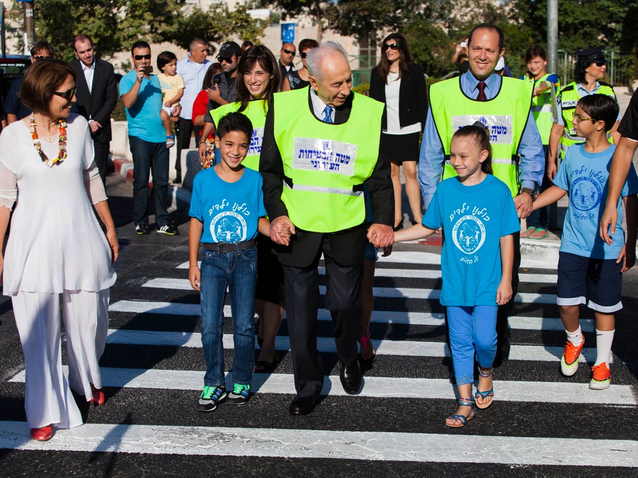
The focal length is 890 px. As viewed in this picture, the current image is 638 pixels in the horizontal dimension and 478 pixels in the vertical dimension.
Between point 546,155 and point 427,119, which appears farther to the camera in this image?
point 546,155

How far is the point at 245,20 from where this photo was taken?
106ft

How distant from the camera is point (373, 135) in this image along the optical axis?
16.2 feet

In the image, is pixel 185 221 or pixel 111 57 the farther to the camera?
pixel 111 57

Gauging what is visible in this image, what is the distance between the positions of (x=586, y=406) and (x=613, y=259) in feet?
3.09

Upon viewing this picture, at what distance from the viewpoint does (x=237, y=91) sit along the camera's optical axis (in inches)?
233

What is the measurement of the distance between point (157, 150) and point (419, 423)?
6866 mm

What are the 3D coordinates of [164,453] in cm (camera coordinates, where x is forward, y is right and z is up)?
(453, -79, -109)

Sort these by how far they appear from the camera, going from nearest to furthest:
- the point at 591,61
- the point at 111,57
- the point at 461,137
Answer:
1. the point at 461,137
2. the point at 591,61
3. the point at 111,57

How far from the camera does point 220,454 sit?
4510mm

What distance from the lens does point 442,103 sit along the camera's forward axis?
5695 mm

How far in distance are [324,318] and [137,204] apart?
4.28 metres

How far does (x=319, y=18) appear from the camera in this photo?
37.4 m

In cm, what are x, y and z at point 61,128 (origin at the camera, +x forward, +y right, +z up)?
(486, -141, 61)

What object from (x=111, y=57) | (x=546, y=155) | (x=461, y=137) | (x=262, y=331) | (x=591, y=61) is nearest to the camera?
(x=461, y=137)

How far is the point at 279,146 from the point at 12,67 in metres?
10.8

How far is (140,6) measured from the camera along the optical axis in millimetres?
27882

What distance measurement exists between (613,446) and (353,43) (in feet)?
124

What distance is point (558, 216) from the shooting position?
11.9m

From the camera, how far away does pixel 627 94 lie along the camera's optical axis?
21267 mm

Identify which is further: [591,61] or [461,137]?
[591,61]

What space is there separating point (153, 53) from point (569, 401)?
38.8 meters

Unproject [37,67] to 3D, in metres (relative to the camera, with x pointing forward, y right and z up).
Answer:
(4.79, -1.52, 0.93)
